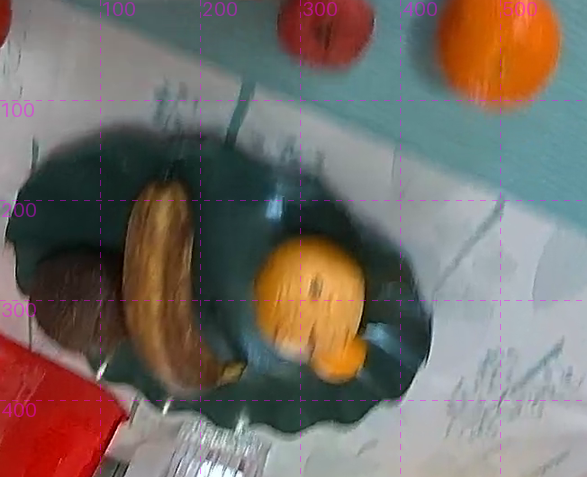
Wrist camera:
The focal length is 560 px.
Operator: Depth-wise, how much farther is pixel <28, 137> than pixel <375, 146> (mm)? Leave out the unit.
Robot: 36
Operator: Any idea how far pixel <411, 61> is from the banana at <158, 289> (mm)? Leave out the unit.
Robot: 154
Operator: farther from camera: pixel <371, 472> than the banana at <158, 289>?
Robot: yes
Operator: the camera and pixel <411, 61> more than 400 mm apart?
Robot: no
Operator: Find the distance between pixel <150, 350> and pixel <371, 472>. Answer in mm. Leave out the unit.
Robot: 276
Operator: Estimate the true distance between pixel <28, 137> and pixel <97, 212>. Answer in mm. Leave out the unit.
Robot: 56
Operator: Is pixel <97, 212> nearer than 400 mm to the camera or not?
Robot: yes
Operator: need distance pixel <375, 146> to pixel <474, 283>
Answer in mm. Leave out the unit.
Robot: 100
